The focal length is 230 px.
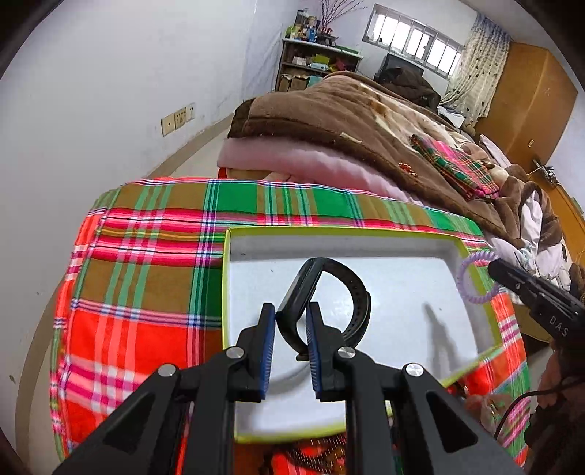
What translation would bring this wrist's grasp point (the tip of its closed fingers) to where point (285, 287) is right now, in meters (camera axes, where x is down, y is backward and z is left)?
(-0.005, -0.055, 0.003)

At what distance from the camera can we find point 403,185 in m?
0.380

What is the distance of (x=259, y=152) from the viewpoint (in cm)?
36.5

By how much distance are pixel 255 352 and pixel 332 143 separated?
1.172 ft

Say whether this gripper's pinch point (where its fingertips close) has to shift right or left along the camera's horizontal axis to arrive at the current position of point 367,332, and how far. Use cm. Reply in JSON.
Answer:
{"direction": "right", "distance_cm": 6.7}

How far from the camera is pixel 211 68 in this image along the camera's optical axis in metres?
0.845

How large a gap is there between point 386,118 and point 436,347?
729 millimetres

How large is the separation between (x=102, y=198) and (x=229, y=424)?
0.287 m

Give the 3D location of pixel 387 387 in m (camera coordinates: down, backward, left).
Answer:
(0.048, -0.064, -0.035)

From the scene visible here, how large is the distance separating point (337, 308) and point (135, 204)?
0.236m

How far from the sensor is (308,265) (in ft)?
0.462

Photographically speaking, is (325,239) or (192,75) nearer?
(325,239)

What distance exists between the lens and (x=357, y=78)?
3.830 ft

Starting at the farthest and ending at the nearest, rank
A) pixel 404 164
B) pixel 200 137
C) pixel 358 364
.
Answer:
pixel 200 137 → pixel 404 164 → pixel 358 364

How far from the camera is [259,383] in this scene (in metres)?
0.069

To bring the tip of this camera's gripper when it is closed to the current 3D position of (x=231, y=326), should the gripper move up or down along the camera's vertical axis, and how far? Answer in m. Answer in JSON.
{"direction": "down", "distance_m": 0.021}

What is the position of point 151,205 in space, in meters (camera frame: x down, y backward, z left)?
(-0.050, -0.209, 0.149)

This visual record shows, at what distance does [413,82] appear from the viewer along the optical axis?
4.609ft

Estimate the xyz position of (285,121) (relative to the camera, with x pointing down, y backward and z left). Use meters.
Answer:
(-0.226, -0.345, 0.007)

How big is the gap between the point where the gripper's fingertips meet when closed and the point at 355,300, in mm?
46

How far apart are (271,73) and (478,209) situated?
194.1 cm

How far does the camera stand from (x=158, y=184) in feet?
0.750

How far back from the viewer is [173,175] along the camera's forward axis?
98.6 cm

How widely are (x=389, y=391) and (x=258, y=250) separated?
0.152 meters

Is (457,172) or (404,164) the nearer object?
(404,164)

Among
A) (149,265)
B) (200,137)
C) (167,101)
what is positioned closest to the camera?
(149,265)
